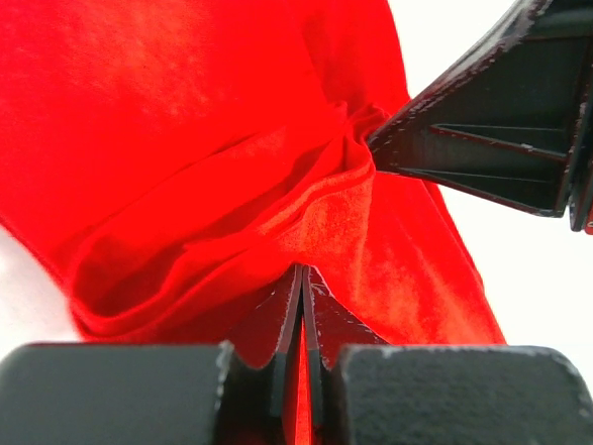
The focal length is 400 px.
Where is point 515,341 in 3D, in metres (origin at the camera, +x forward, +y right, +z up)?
(0.261, 0.148, -0.081)

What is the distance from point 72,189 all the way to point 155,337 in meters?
0.059

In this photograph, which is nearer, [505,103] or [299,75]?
[505,103]

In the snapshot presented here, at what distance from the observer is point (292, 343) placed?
7.7 cm

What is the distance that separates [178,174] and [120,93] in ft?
0.118

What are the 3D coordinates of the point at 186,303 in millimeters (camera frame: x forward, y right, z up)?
(131, -37, -27)

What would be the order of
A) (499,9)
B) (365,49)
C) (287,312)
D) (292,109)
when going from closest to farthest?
(287,312) < (292,109) < (365,49) < (499,9)

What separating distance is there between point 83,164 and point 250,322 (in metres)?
0.091

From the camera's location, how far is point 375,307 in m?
0.179

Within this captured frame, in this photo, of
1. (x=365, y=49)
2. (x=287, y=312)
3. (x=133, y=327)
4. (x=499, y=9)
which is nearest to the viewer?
(x=287, y=312)

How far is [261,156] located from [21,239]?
88 millimetres

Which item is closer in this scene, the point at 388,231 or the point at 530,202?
the point at 530,202

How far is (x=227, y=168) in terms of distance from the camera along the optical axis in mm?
156

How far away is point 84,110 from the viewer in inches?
5.51

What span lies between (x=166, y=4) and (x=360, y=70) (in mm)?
94

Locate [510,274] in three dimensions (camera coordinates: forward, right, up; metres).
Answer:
(0.258, 0.142, -0.035)

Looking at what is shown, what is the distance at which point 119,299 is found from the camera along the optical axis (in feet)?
0.444

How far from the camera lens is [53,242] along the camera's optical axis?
0.130 meters

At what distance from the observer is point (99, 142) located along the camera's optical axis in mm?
142

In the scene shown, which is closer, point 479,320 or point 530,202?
point 530,202

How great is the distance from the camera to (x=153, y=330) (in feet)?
0.422

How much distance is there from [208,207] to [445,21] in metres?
0.197

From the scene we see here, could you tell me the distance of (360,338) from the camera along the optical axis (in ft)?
0.262
